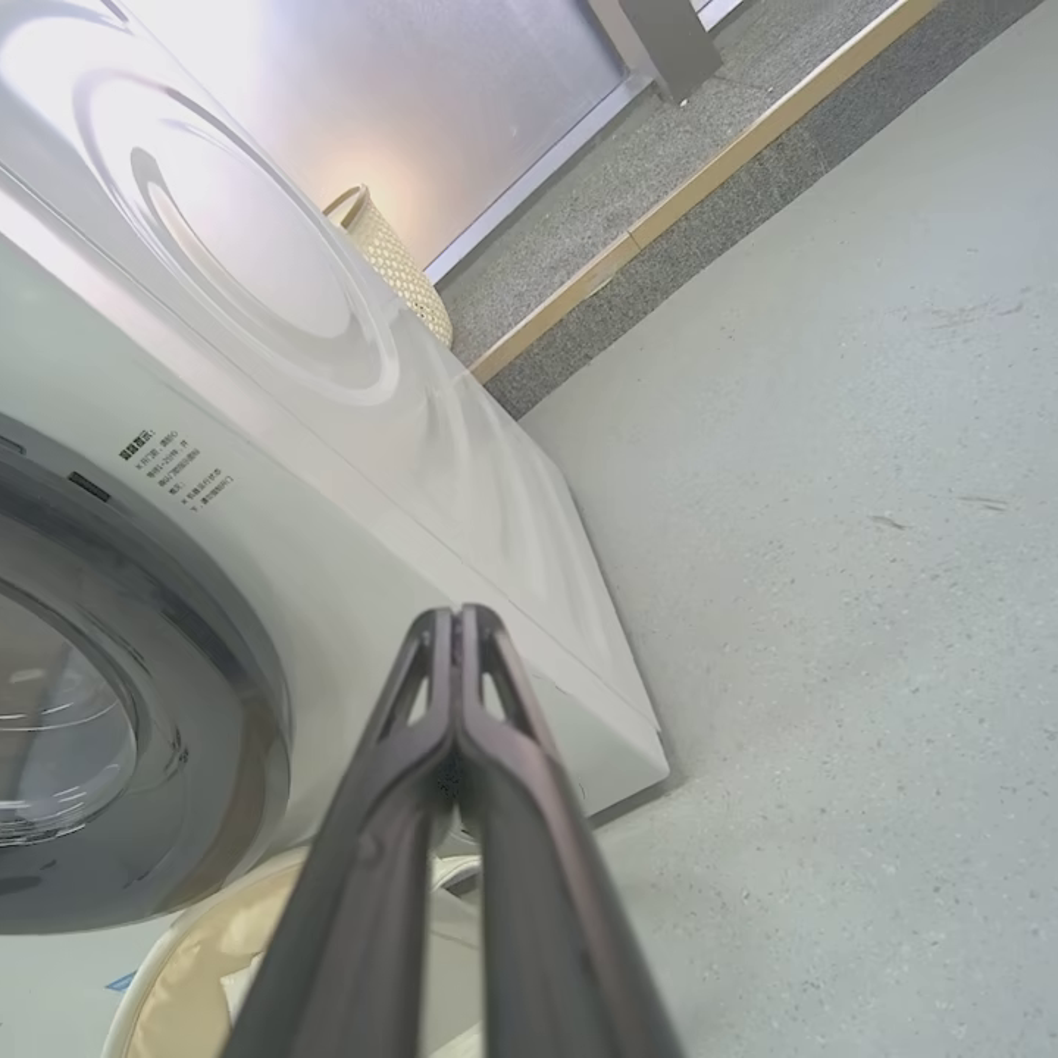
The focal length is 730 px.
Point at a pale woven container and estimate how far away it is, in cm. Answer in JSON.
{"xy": [373, 225], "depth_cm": 103.0}
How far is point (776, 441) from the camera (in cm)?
77.4
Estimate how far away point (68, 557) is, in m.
0.350
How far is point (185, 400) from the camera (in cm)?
34.9
